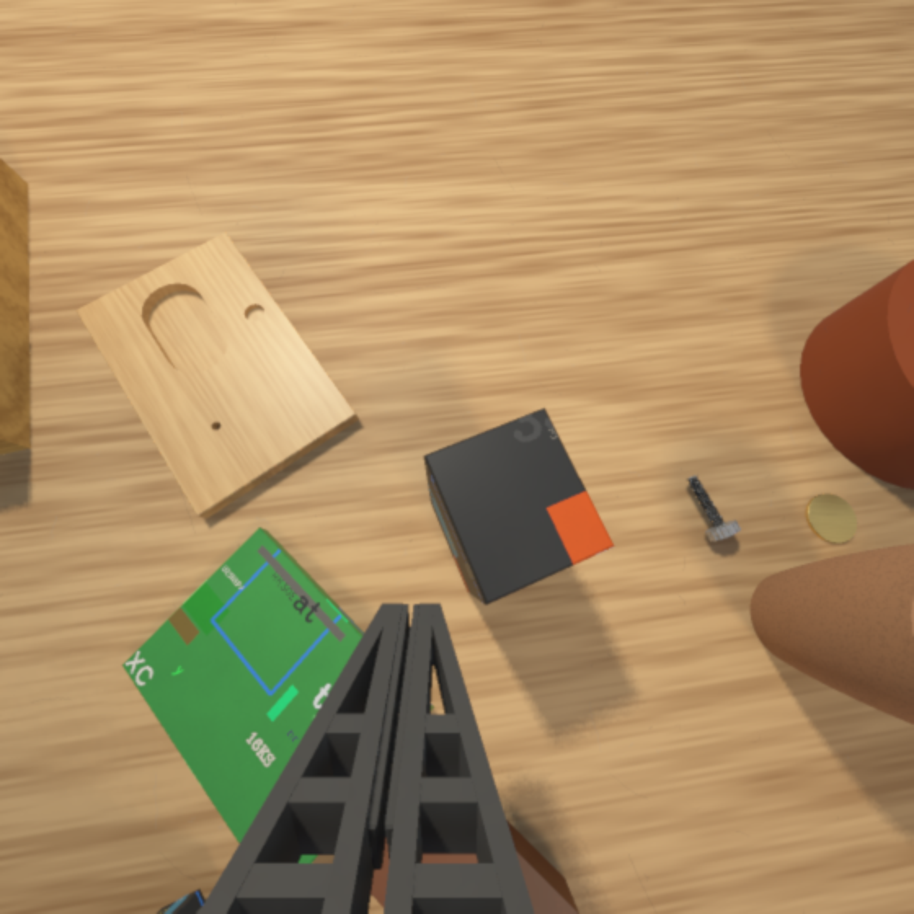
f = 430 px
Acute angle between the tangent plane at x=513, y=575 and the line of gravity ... 90°
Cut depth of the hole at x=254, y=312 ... 0.003 m
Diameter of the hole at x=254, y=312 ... 0.010 m
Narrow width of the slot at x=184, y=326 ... 0.031 m
